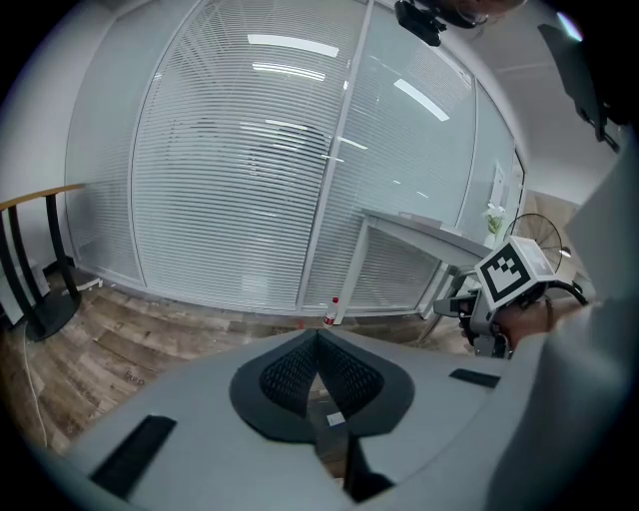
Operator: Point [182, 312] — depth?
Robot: Looks like 0.696 meters.
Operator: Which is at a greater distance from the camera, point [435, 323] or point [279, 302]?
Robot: Point [279, 302] is further away.
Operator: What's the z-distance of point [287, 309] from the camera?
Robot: Close to 0.943 meters.
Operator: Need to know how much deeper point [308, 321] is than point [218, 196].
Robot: Depth difference is 0.341 meters.
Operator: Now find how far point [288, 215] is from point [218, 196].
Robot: About 0.352 meters.
